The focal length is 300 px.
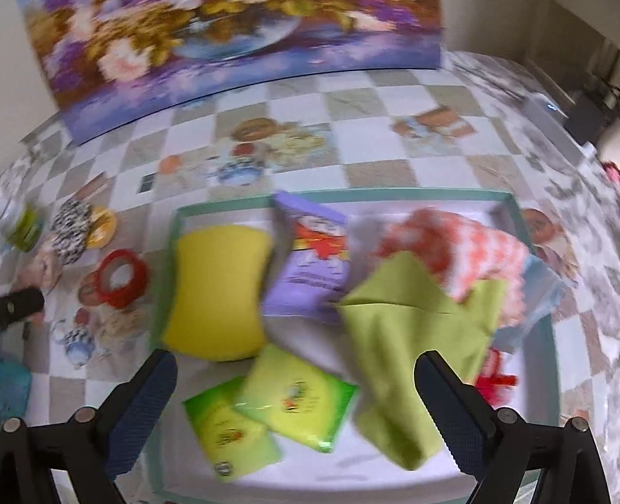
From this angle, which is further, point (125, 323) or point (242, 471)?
point (125, 323)

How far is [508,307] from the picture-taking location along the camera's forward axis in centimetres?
16.1

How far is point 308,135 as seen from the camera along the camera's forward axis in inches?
11.72

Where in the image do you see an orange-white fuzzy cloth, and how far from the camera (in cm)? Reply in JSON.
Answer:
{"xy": [473, 249], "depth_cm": 14.7}

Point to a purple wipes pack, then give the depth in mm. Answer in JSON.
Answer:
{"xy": [312, 268], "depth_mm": 192}

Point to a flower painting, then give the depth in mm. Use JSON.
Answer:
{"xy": [230, 15], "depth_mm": 280}

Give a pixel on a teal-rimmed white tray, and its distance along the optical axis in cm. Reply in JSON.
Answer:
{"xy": [526, 351], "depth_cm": 18.0}

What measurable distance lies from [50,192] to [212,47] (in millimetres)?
331

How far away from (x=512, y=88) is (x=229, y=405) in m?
0.531

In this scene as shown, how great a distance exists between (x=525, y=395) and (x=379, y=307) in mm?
150

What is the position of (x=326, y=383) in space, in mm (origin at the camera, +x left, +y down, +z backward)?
(-10, 77, -165)

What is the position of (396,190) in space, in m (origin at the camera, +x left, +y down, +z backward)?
(-0.068, -0.048, -0.224)

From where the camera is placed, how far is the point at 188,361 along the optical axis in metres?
0.205

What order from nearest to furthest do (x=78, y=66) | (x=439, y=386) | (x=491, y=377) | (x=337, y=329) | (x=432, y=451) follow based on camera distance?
(x=439, y=386) < (x=432, y=451) < (x=491, y=377) < (x=337, y=329) < (x=78, y=66)

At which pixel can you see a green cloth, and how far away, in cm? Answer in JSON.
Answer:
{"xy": [414, 346], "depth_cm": 15.1}

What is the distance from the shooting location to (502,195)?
8.56 inches

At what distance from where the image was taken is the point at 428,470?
15.5 cm

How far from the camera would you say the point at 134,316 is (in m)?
0.229

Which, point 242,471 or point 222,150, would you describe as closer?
point 242,471

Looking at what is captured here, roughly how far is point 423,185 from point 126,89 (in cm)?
41.2

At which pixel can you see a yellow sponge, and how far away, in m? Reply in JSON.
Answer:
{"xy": [217, 293], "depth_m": 0.194}

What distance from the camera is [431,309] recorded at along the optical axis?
14.8 centimetres

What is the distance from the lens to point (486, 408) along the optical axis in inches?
2.63
